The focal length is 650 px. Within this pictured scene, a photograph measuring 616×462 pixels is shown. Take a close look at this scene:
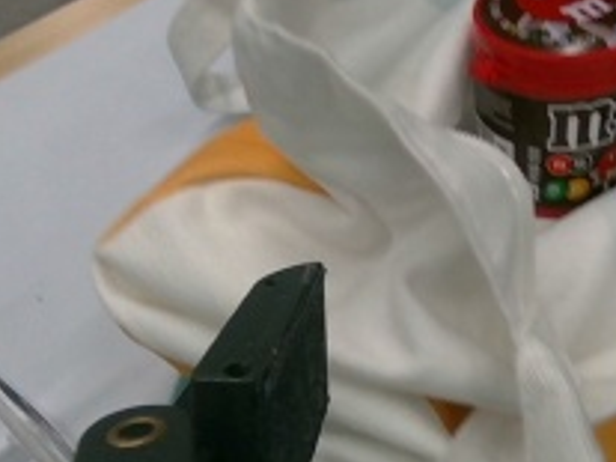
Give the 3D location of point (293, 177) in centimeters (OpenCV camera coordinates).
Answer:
(-0.4, -1.5, 19.4)

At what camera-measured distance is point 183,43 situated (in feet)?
0.958

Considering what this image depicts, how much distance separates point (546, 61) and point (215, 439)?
16.8cm

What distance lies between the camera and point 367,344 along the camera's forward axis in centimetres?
16.0

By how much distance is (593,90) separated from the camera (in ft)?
0.654

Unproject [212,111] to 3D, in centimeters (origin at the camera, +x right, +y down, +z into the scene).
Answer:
(-4.5, -5.9, 33.8)

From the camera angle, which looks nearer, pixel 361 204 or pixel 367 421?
pixel 367 421

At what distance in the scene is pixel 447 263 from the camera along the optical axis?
0.156 meters

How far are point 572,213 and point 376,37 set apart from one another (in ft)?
0.373

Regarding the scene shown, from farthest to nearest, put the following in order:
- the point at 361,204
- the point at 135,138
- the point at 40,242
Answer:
1. the point at 135,138
2. the point at 40,242
3. the point at 361,204

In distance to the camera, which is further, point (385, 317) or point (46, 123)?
point (46, 123)

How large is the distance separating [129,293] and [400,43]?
156 millimetres

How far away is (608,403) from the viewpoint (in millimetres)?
168

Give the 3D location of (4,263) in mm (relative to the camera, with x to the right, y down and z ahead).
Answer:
(-127, 15, 298)

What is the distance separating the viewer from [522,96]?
20.9 centimetres

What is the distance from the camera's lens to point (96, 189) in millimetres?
321

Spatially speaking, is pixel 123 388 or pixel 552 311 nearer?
pixel 552 311

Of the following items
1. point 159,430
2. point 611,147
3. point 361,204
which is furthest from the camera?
point 611,147

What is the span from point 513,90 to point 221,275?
113 millimetres

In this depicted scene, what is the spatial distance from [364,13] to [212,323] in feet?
0.518

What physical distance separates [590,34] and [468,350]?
0.375ft

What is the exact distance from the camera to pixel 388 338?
0.159 meters

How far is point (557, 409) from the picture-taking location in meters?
0.124
